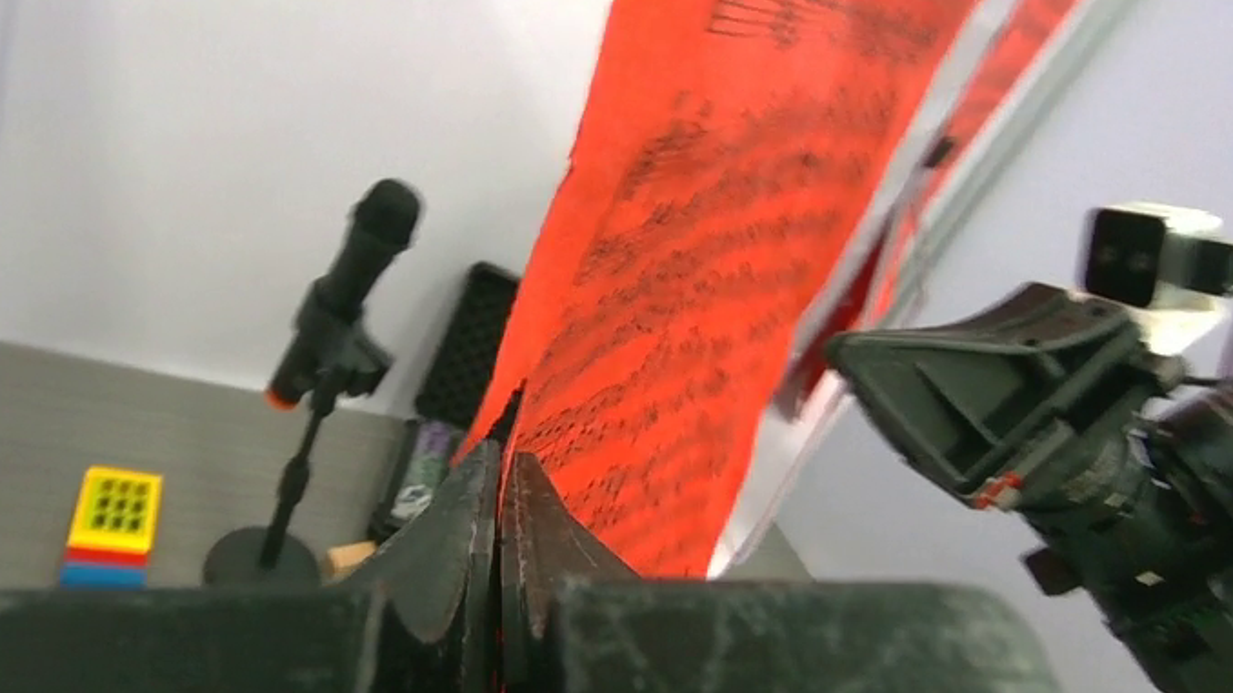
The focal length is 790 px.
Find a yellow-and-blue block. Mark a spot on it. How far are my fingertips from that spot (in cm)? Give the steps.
Where the fingertips would meet: at (494, 464), depth ≈ 14.9 cm
Yellow-and-blue block: at (113, 521), depth ≈ 70.1 cm
Ahead = object depth - fingertip depth = 70.1 - 14.9 = 55.2 cm
Right of the fingertips ≈ -35.3 cm
Down from the fingertips ≈ 12.0 cm
Straight-line distance = √(ahead² + right² + down²) = √(55.2² + (-35.3)² + 12.0²) = 66.6 cm
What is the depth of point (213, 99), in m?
0.813
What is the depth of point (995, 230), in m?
1.083
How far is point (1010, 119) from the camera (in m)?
1.079
